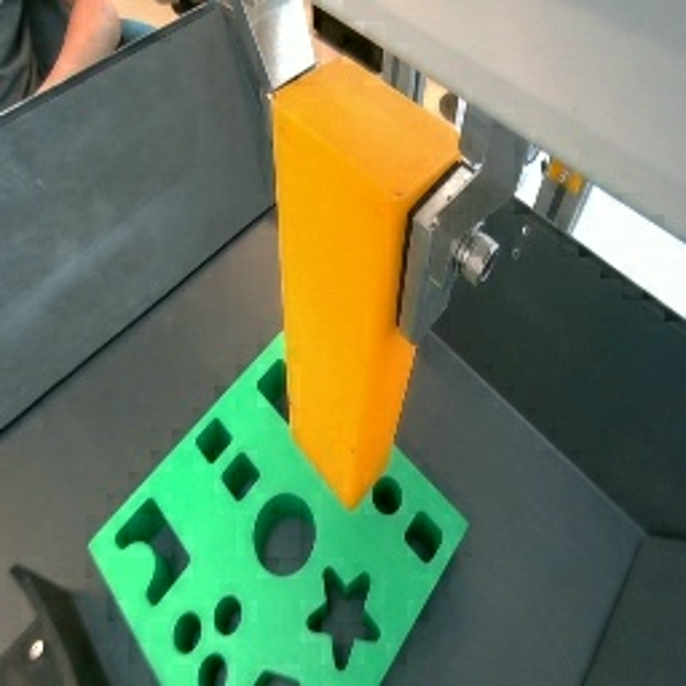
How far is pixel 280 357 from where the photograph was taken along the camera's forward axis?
1.409ft

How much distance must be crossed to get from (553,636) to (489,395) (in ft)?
0.596

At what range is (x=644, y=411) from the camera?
0.362 metres

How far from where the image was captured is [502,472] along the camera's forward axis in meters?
0.425

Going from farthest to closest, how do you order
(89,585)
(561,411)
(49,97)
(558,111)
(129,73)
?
(129,73) → (49,97) → (561,411) → (89,585) → (558,111)

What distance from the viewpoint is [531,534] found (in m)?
0.397

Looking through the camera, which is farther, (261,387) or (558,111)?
(261,387)

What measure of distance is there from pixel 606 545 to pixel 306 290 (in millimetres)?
394

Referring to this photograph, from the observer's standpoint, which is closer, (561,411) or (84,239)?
(561,411)

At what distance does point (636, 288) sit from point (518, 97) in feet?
1.128

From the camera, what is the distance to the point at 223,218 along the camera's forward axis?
0.568m

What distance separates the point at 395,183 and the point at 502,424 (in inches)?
15.45

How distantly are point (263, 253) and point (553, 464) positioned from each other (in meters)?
0.394

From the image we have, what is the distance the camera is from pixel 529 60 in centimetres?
6.7

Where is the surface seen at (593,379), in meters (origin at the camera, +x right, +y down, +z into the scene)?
(0.240, 0.025, 0.386)

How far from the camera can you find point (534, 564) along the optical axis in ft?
1.264

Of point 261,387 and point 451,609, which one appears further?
point 261,387

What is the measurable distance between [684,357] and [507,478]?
167mm

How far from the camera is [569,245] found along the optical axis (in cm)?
36.5

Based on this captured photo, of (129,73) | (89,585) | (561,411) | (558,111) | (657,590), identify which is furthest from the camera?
(129,73)

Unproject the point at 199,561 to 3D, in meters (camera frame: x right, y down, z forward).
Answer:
(-0.112, 0.135, 0.342)

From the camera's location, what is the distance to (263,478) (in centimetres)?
37.3

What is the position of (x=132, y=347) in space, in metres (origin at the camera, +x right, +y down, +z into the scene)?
(-0.243, 0.004, 0.498)
